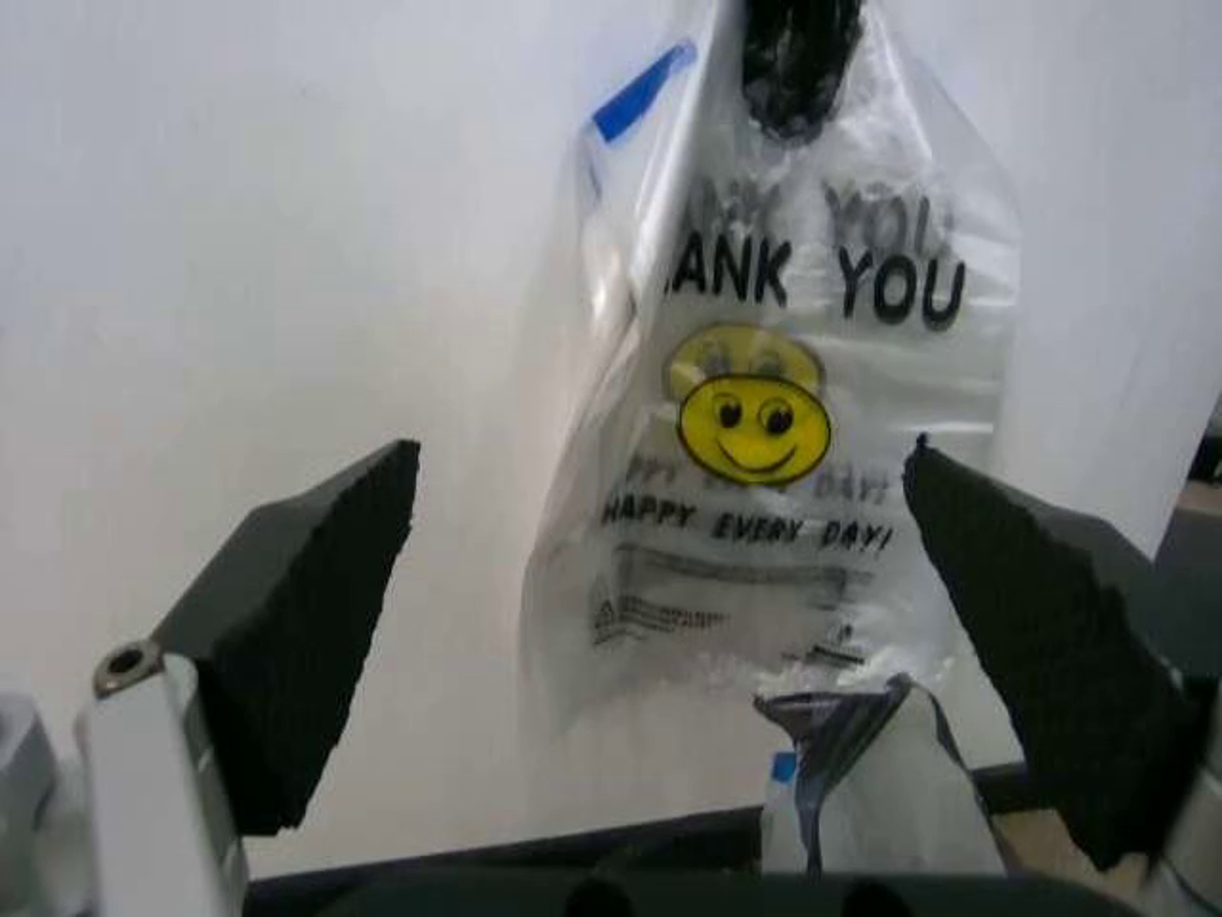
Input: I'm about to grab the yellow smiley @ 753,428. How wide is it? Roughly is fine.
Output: 9 cm
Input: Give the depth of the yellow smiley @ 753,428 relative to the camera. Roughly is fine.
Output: 43 cm
